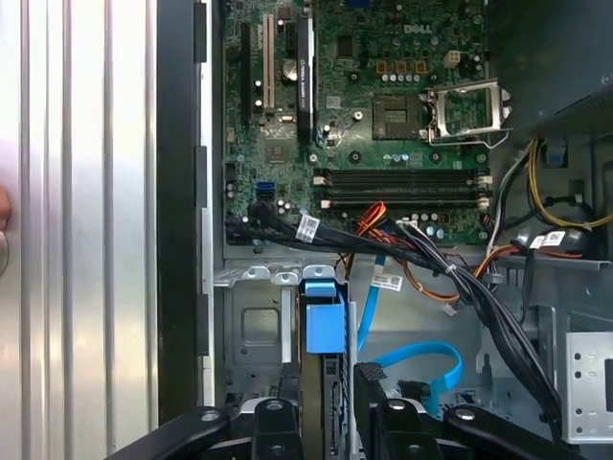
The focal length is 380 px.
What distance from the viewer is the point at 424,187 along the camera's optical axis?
34.2cm

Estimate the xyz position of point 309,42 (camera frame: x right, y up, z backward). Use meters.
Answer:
(0.004, 0.143, -0.282)

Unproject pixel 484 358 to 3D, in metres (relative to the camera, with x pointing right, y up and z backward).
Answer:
(0.147, -0.102, -0.309)

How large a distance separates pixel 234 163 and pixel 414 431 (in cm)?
28.1

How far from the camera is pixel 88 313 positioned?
1.185ft

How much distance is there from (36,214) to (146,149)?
121 mm

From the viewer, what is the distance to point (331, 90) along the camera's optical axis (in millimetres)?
353

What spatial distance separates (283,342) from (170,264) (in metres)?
0.074

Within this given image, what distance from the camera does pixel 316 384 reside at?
211mm

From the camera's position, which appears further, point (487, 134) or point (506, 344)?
point (487, 134)

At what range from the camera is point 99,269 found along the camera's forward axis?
0.362 metres

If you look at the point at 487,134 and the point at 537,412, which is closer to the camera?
the point at 537,412

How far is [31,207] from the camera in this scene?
362 mm

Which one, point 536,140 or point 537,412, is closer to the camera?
point 537,412

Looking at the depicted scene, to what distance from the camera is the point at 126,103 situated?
0.366 metres

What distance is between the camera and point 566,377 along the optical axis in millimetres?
206

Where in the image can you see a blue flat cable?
(422, 347)

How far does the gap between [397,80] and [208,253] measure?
0.258m
